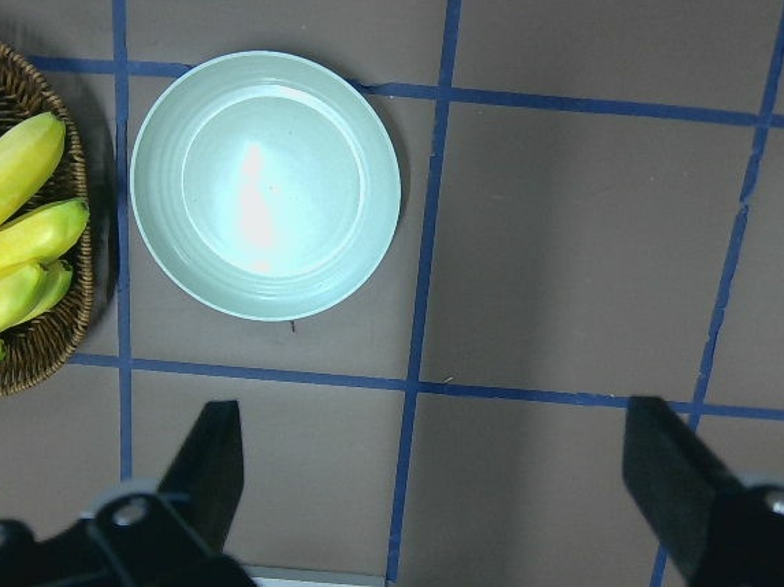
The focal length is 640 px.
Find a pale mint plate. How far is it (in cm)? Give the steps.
Position in the image: (263, 179)
Edge pixels: (130, 186), (398, 186)
Span in the image = 398 - 130 = 268 px
Real span ≈ 19.4 cm
Distance = focal length * real span / span in the image = 640 * 19.4 / 268 = 46.3 cm
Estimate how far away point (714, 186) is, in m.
0.485
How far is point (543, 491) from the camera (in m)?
0.555
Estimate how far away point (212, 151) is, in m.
0.474
